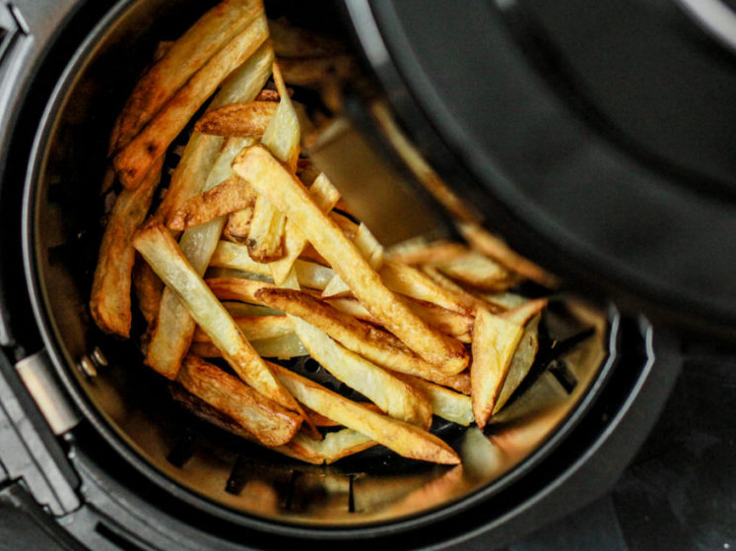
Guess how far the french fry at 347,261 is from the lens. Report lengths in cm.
34.0
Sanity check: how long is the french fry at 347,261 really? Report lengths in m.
0.105
